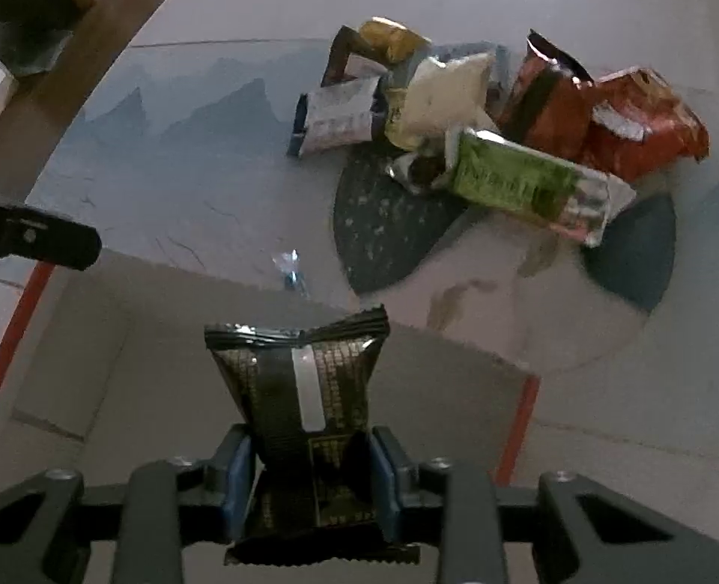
how far away is pixel (685, 15) from the camera in this shot
No need to be exact. Don't use digits.
Forty-one centimetres
how far away is the dark snack packet located at (298, 391) from the camera in this shot
No need to be exact. Don't use digits.
Thirteen centimetres
how far away is pixel (383, 144) from the camera in this shot
No need to be exact. Don't use digits.
Forty centimetres
how far away is pixel (76, 331) from the camera in this shot
No need to be exact. Don't use digits.
Thirty-two centimetres
how far away is pixel (371, 1) from the camera in this shot
No need to be exact. Don't use digits.
Forty-eight centimetres
how far away is pixel (17, 17) from the camera in this shot
No need to be exact. Don't use digits.
One hundred seventy-five centimetres
Say whether pixel (551, 26) sits closer to the lens than pixel (673, 185) does.
Nope
Pixel (371, 1) and the dark snack packet located at (298, 391): distance? No need to be exact. Don't use digits.
Forty-six centimetres
